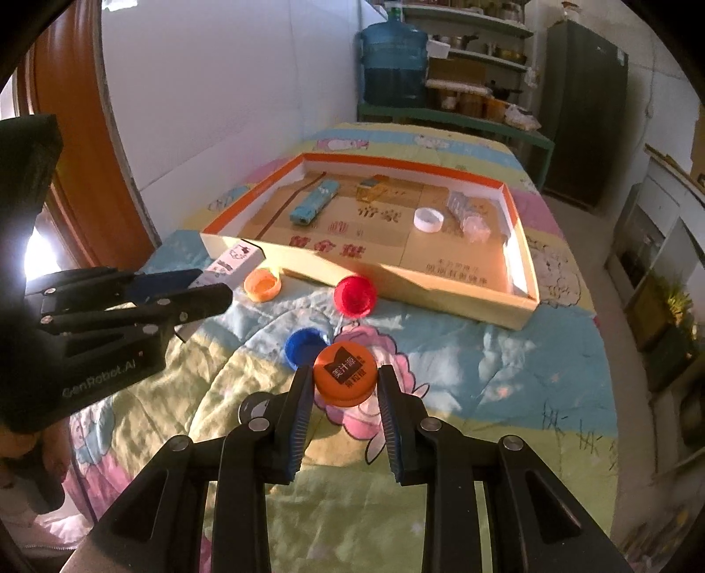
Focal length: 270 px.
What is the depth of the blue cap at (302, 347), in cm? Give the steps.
Actual span ≈ 3.0 cm
Edges: (289, 365), (317, 329)
Span in the image = √((317 − 289)² + (365 − 329)²) = 46 px
Distance from the camera = focal length × actual span ÷ span in the image = 270 × 3.0 ÷ 46 = 17.6 cm
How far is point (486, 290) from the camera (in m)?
0.167
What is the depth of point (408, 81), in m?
0.786
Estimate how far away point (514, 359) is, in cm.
16.7
